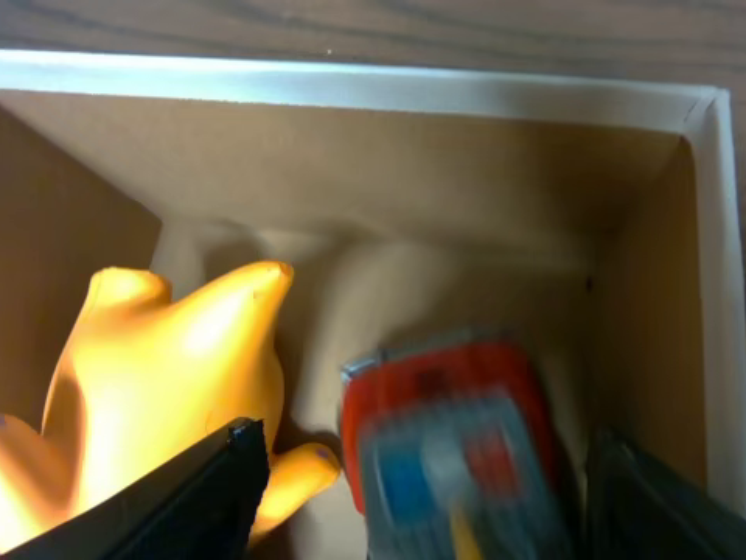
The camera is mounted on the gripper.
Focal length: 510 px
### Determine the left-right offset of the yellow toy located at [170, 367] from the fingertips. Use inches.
2.6 inches to the left.

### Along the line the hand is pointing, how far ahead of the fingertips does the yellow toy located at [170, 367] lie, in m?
Approximately 0.038 metres.

